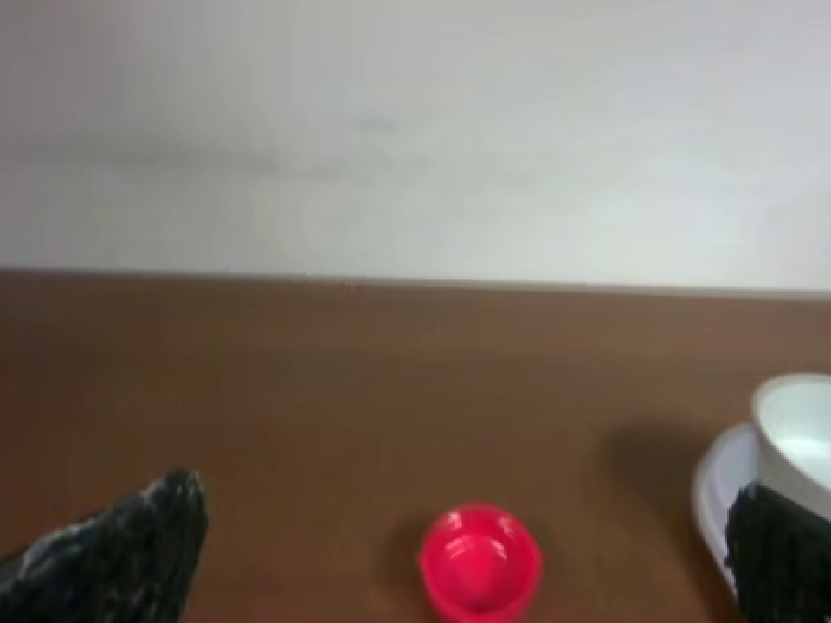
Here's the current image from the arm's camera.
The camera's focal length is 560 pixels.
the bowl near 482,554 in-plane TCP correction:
right by 4 millimetres, down by 187 millimetres
